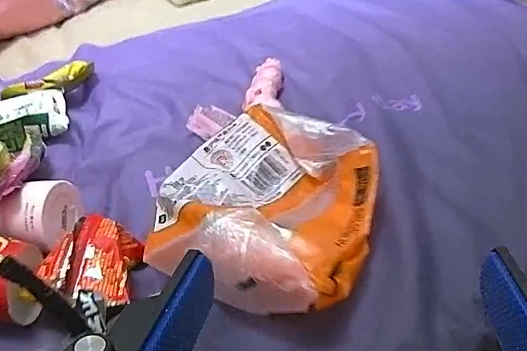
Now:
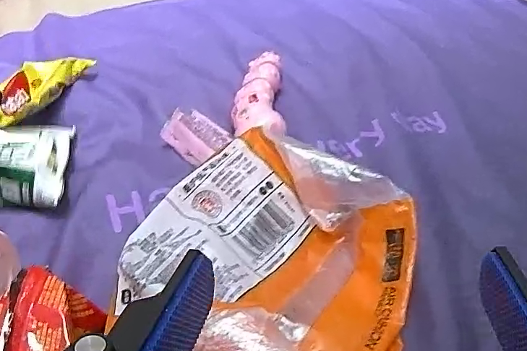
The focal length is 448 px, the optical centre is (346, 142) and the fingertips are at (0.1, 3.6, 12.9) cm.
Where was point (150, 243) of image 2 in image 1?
[179, 183]
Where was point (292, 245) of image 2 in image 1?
[286, 186]
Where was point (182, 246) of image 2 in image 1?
[202, 183]
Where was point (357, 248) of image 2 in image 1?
[337, 187]
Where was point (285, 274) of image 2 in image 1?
[280, 203]
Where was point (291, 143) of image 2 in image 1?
[283, 113]
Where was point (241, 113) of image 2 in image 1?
[249, 103]
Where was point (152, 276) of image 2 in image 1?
[181, 201]
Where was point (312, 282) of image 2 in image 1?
[300, 208]
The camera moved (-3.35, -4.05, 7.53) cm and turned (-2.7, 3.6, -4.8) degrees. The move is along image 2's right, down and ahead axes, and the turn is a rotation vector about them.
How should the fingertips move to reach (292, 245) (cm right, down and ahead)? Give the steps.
Same point in image 1: (286, 186)
Lens distortion: small
Corrected for the turn = (286, 186) rotated by (2.7, -3.6, 4.8) degrees = (255, 159)
Shift in y = 159 - 245 = -86 px
Pixels from centre = 159 - 142 = 17 px
Depth = (focal length * move down - pixels from centre * move ahead) / shift = (448 * (-4.05) - 17 * 7.53) / (-86) = (-1814.4 - 128.01) / (-86) = -1942.41 / (-86) = 22.6 cm
Right of the camera = (x - centre x) * depth / focal length = (292 - 346) * 22.6 / 448 = -2.7 cm
Down from the camera = (y - centre y) * depth / focal length = (245 - 142) * 22.6 / 448 = 5.2 cm
From the fingertips = (right, down, depth) - fingertips = (-2.7, 5.2, 22.6) - (0.1, 3.6, 12.9) = (-2.8, 1.6, 9.7) cm
Between the fingers? no
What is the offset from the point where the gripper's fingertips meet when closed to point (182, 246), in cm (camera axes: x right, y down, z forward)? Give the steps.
Same point in image 1: (202, 183)
Lens distortion: significant, but it mostly cancels in the depth
Corrected for the turn = (202, 183) rotated by (2.7, -3.6, 4.8) degrees = (169, 149)
Shift in y = 149 - 246 = -97 px
Pixels from centre = 149 - 142 = 7 px
Depth = (focal length * move down - pixels from centre * move ahead) / shift = (448 * (-4.05) - 7 * 7.53) / (-97) = (-1814.4 - 52.71) / (-97) = -1867.11 / (-97) = 19.2 cm
Right of the camera: about -7.5 cm
Down from the camera: about 4.8 cm
From the fingertips = (right, down, depth) - fingertips = (-7.5, 4.8, 19.2) - (0.1, 3.6, 12.9) = (-7.6, 1.2, 6.3) cm
Between the fingers? no
